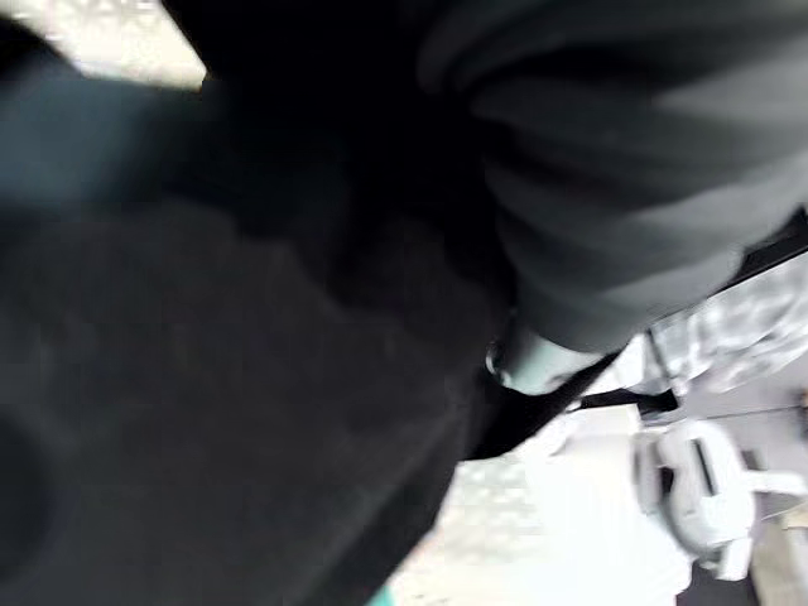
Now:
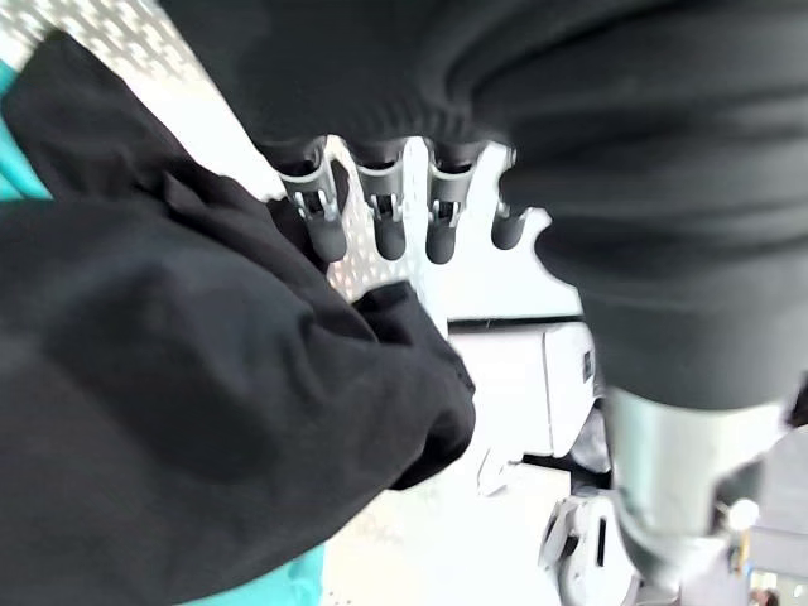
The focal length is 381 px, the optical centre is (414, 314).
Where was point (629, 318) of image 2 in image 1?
on the gripper
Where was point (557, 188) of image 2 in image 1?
on the gripper
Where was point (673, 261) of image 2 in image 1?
on the gripper
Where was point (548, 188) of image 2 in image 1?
on the gripper
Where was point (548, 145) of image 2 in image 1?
on the gripper
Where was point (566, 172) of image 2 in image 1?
on the gripper
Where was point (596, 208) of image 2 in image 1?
on the gripper
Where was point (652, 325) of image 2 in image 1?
on the gripper
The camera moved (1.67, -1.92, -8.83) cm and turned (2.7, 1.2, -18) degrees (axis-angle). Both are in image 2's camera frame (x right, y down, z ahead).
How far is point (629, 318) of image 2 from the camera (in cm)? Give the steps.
In image 1: it moves with the camera, so can't triangulate
Depth by eye: about 8.1 cm
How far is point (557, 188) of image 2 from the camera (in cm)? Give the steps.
In image 1: it moves with the camera, so can't triangulate
Depth by eye: about 6.4 cm
